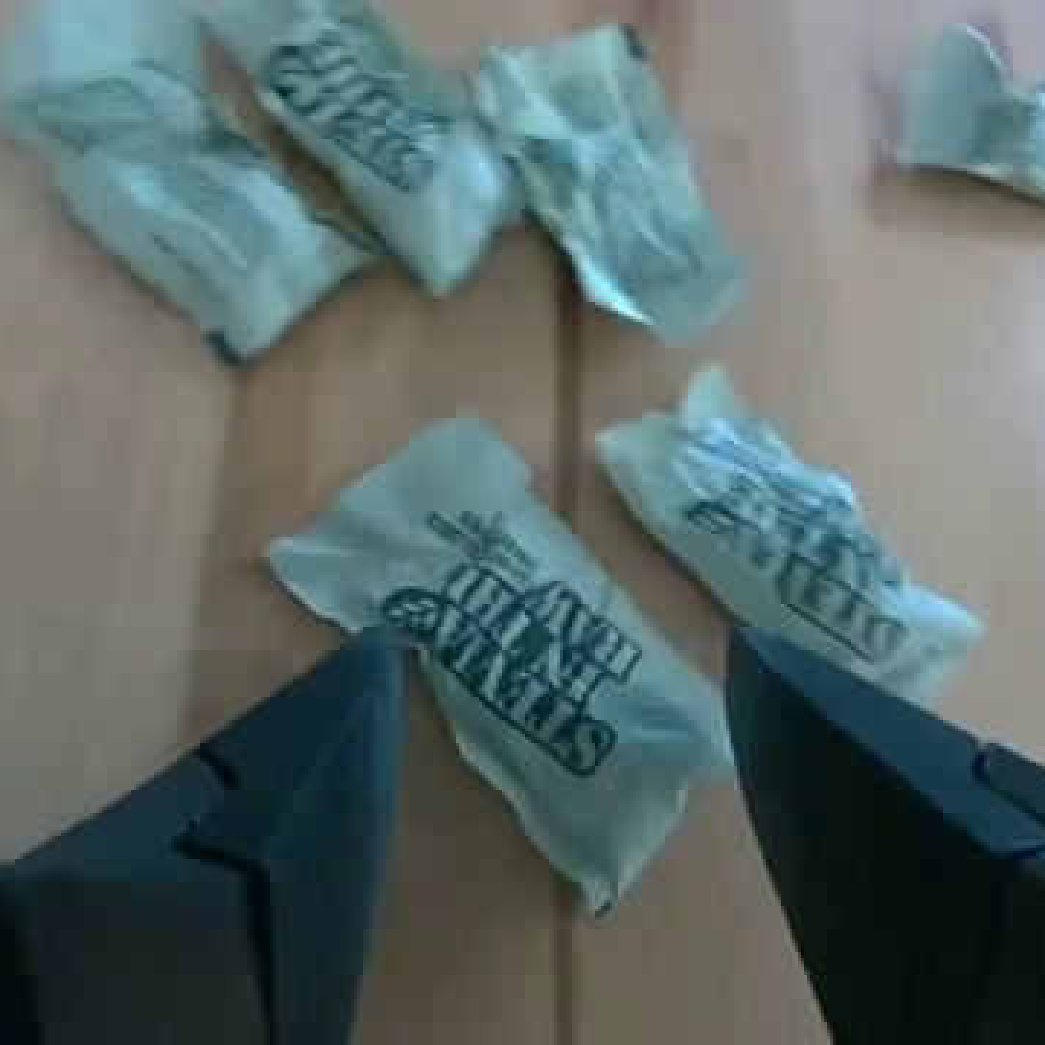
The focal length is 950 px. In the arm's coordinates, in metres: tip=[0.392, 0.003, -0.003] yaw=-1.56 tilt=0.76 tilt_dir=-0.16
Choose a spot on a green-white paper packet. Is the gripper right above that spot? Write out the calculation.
Green-white paper packet: at (370, 105)
Where the gripper would land: (583, 683)
Error right in the picture ≈ -0.029 m
Error up in the picture ≈ 0.077 m
Picture right, in the arm's axes = (cos(yaw), sin(yaw)) = (cos(-1.56), sin(-1.56)) = (0.011, -1.000)
Picture up, in the arm's axes = (-sin(yaw), cos(yaw)) = (1.000, 0.011)
Move = error right × picture right + error up × picture up = -0.029 × (0.011, -1.000) + 0.077 × (1.000, 0.011) = (0.077, 0.030) m
Goal = tip + move = (0.392, 0.003) + (0.077, 0.030) = (0.469, 0.033) m
Length of the move = √(0.077² + 0.030²) = 0.083 m
Lined up (within 0.02 m)? 0.083 ≥ 0.02, so no
